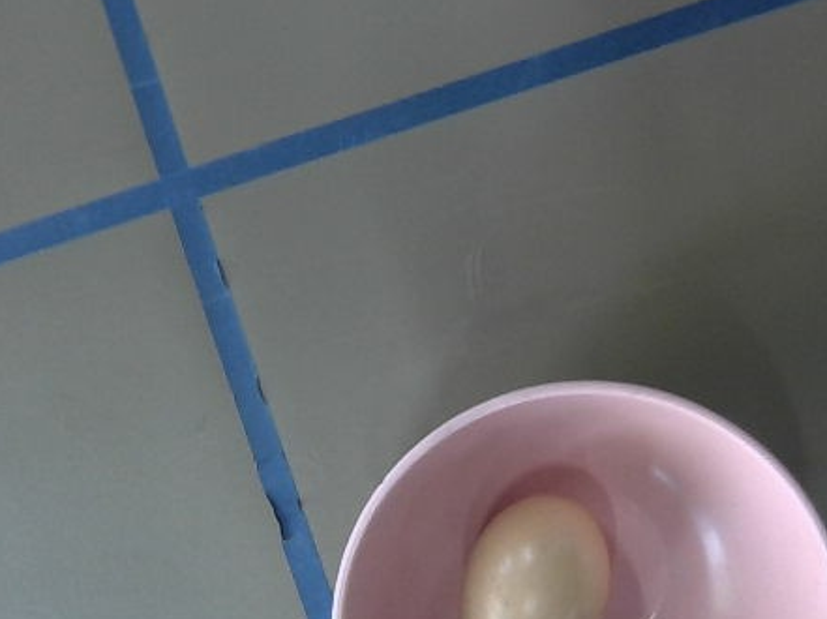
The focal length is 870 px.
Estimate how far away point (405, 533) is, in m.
0.24
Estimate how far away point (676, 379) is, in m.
0.28
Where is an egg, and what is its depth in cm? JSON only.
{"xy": [539, 565], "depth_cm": 25.4}
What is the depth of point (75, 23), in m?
0.28
